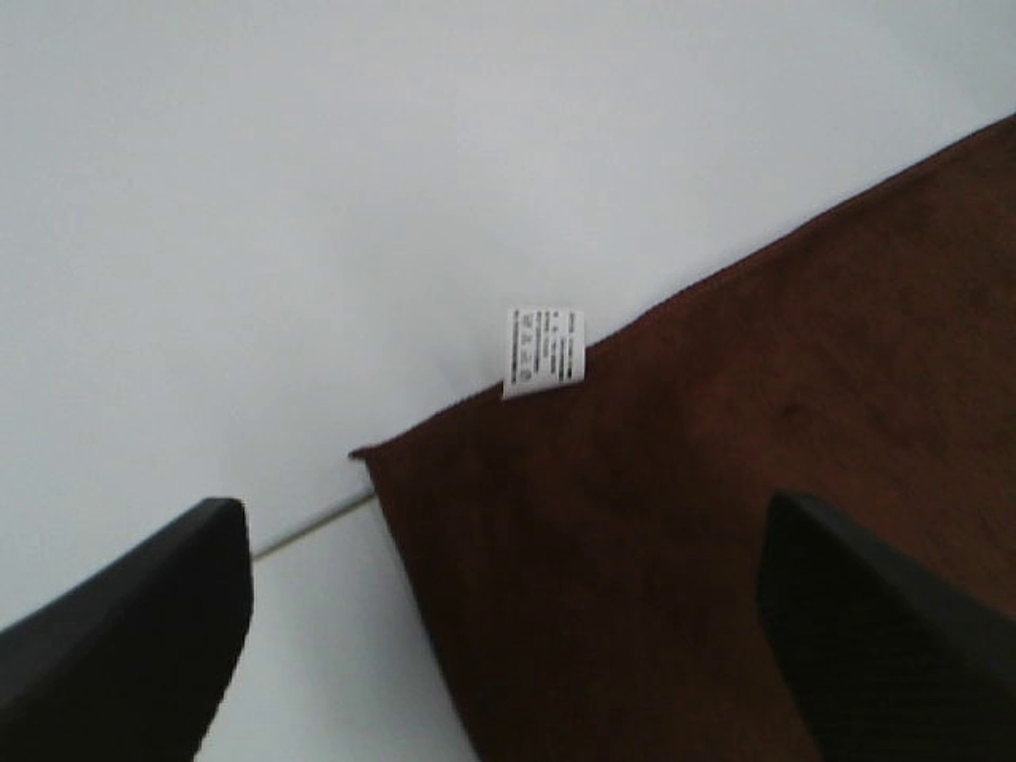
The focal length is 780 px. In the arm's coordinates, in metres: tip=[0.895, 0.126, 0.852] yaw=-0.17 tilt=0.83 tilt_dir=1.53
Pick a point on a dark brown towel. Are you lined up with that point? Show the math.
Dark brown towel: pixel (577, 527)
Spot straight below the gripper: (553, 639)
Error right in the picture ~ 0.009 m
Error up in the picture ~ 0.032 m
Picture right, in the arm's axes = (cos(yaw), sin(yaw)) = (cos(-0.17), sin(-0.17)) = (0.986, -0.169)
Picture up, in the arm's axes = (-sin(yaw), cos(yaw)) = (0.169, 0.986)
Move = error right * picture right + error up * picture up = 0.009 * (0.986, -0.169) + 0.032 * (0.169, 0.986) = (0.014, 0.030) m
New position = tip + move = (0.895, 0.126) + (0.014, 0.030) = (0.909, 0.156) m
Distance to move = sqrt(0.014**2 + 0.030**2) = 0.033 m
Lined up (within 0.02 m)? 0.033 >= 0.02, so no
